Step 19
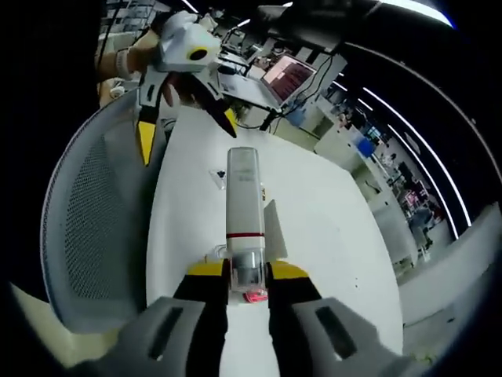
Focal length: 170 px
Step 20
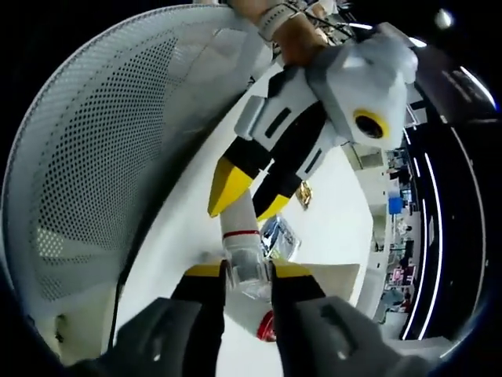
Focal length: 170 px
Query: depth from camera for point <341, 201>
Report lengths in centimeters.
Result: 52.7 centimetres
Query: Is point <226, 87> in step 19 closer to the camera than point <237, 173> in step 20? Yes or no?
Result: No
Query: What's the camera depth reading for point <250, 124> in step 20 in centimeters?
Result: 10.1 centimetres
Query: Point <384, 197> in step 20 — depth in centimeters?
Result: 193.1 centimetres
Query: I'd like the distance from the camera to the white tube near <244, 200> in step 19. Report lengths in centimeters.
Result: 12.8 centimetres
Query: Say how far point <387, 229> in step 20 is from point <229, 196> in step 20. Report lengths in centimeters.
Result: 282.3 centimetres
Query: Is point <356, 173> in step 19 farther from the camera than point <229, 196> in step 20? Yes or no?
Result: Yes
